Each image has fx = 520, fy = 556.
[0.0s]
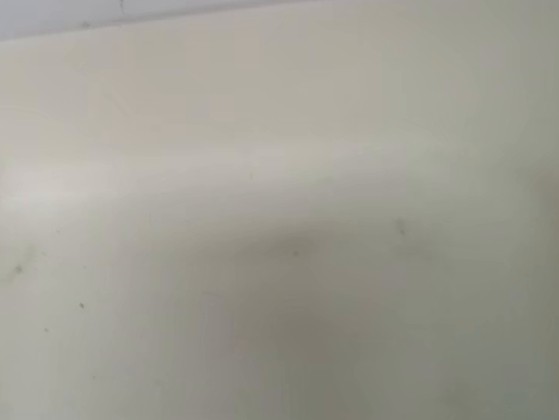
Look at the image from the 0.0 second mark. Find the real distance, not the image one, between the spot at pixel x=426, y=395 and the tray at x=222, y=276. 8.1 cm.
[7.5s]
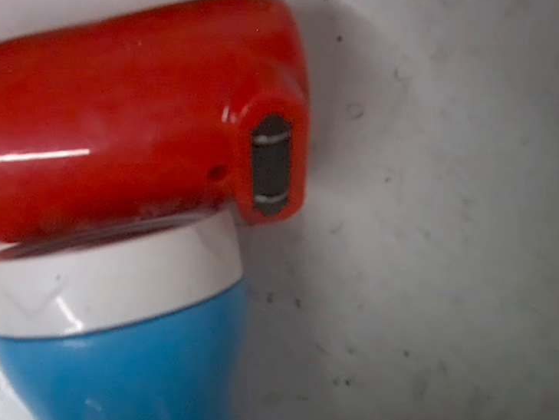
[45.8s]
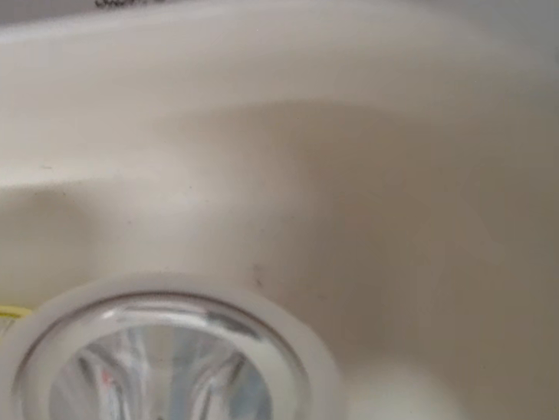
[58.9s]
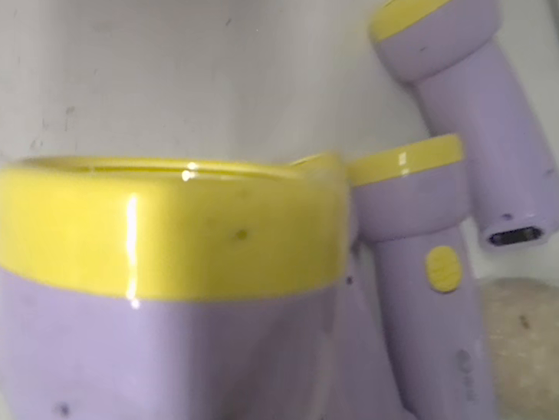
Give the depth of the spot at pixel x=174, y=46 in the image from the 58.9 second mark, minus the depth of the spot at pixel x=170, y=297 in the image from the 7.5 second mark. 13.7 cm.
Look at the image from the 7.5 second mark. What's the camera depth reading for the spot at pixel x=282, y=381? 12.1 cm.
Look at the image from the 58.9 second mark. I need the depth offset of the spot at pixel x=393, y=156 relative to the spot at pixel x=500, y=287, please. -4.7 cm.
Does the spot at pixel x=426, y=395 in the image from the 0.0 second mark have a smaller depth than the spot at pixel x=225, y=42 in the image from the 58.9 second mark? Yes.
